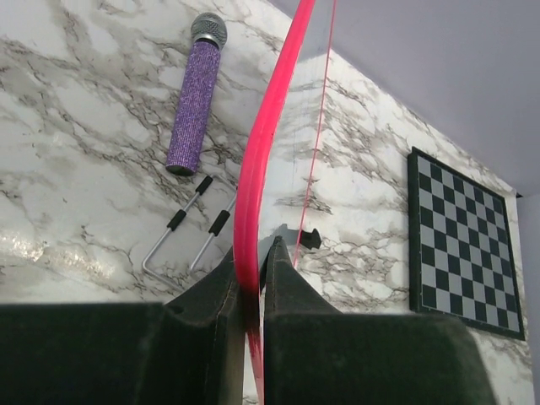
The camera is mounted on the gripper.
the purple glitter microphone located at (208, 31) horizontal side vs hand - Left.
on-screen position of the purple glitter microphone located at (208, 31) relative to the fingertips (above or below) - Above.
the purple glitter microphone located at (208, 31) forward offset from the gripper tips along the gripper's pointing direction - 385 millimeters.
